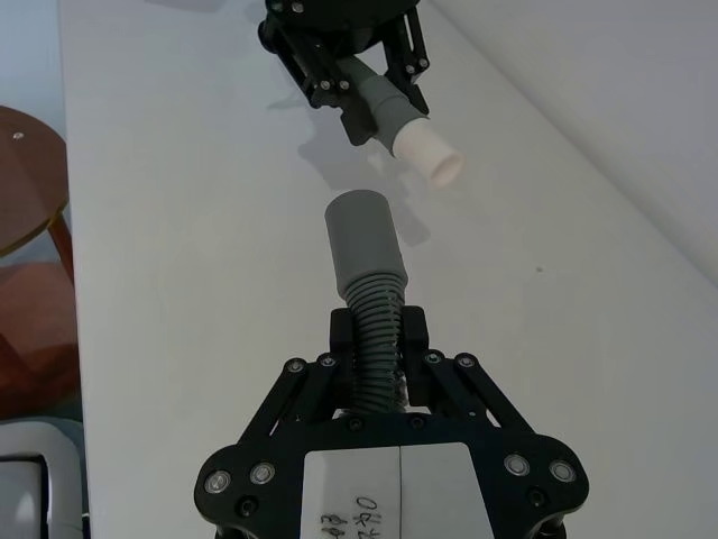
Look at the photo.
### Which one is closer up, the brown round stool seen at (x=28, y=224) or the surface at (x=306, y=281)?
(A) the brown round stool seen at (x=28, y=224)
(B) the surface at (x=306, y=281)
(B)

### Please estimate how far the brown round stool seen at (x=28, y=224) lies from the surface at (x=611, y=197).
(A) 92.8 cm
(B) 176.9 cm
(A)

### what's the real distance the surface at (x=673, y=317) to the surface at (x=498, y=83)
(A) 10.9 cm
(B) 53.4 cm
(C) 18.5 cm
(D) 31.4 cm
(D)

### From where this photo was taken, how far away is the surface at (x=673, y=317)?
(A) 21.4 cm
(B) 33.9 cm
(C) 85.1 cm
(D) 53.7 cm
(B)

